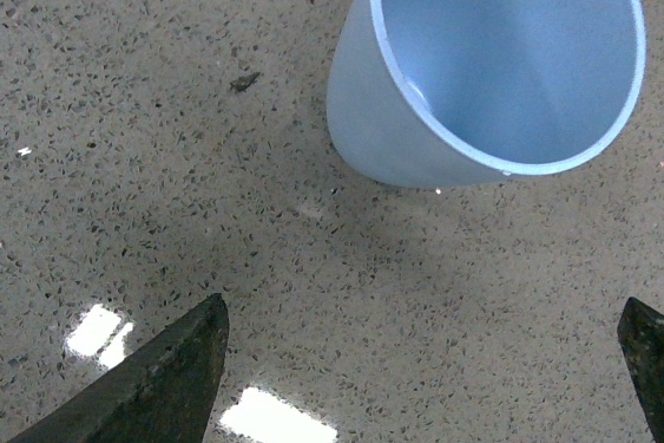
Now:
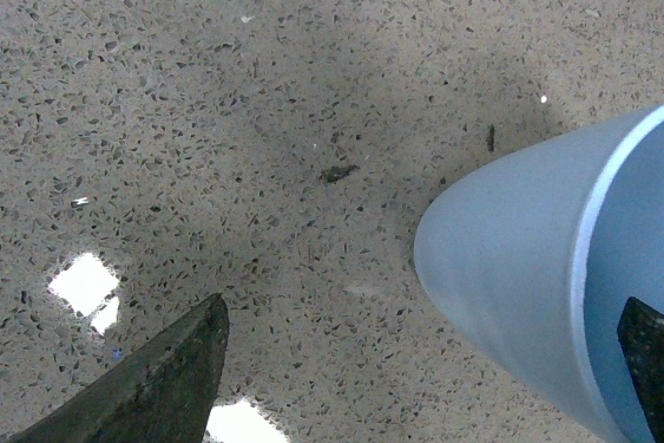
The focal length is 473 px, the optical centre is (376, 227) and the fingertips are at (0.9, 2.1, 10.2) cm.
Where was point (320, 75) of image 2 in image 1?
[206, 0]
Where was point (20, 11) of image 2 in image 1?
out of view
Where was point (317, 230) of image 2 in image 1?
[240, 135]
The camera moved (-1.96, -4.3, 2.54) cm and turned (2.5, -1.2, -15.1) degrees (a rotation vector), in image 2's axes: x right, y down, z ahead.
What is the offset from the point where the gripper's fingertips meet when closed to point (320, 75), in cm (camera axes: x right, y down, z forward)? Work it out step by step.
In image 1: (206, 0)
Lens distortion: small
With the camera's turn undone = (206, 0) rotated by (-2.5, 1.2, 15.1) degrees = (281, -8)
Disparity in y = -8 − 75 = -83 px
Pixels from centre = -8 − 227 = -235 px
Depth = (focal length × move down − pixels from centre × move ahead) / disparity = (473 × (-4.3) − (-235) × 2.54) / (-83) = (-2033.9 − (-596.9)) / (-83) = -1437 / (-83) = 17.3 cm
Right of the camera = (x − centre x) × depth / focal length = (320 − 376) × 17.3 / 473 = -2.0 cm
Down from the camera = (y − centre y) × depth / focal length = (75 − 227) × 17.3 / 473 = -5.6 cm
Offset = (right, down, depth) − fingertips = (-2.0, -5.6, 17.3) − (0.9, 2.1, 10.2) = (-2.9, -7.7, 7.1) cm
Between the fingers? no
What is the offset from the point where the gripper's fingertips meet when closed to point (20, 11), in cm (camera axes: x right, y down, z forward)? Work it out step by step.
In image 1: out of view, so can't triangulate
Depth by eye ≈ 14.0 cm
Right of the camera ≈ -10.7 cm
Down from the camera ≈ -6.5 cm
Offset = (right, down, depth) − fingertips = (-10.7, -6.5, 14.0) − (0.9, 2.1, 10.2) = (-11.6, -8.6, 3.8) cm
Between the fingers? no
